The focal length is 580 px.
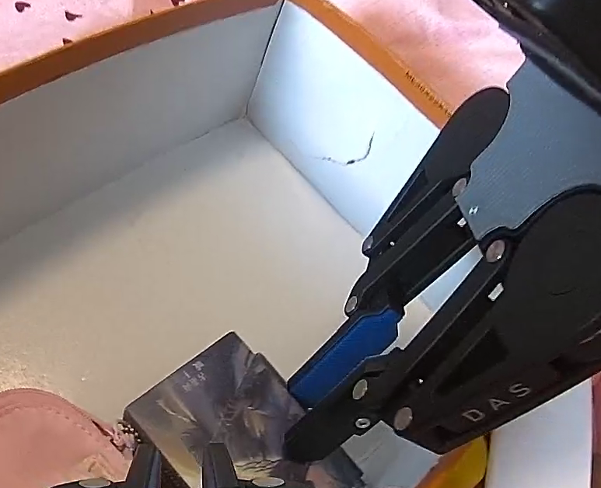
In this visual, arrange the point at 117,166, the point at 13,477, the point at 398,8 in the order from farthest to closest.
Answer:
the point at 398,8
the point at 117,166
the point at 13,477

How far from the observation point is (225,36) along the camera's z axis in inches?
11.13

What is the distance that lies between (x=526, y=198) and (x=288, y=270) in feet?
0.59

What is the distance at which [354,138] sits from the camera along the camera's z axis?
0.32m

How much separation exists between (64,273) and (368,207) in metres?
0.17

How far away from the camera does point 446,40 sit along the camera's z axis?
35.0cm

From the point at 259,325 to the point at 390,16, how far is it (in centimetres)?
21.4

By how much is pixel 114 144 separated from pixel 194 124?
6.0cm

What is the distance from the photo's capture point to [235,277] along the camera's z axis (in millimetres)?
297

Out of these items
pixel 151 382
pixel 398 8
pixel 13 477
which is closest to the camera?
pixel 13 477

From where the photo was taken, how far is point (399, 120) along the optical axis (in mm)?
290

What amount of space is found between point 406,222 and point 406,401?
0.07m

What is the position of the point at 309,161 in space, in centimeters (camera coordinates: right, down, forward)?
(0.6, -4.9, 34.2)

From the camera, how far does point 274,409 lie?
0.714 feet

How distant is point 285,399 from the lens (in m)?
0.22

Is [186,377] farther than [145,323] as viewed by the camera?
No

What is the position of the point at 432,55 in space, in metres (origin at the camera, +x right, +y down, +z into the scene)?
(0.086, -0.119, 0.348)

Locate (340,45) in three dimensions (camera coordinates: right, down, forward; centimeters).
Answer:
(2.4, -10.2, 29.0)

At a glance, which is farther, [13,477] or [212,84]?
[212,84]

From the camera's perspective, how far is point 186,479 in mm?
190

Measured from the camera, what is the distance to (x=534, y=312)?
123 millimetres

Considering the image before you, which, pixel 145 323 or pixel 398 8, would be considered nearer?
pixel 145 323

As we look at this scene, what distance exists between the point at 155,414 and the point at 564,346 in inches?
5.72
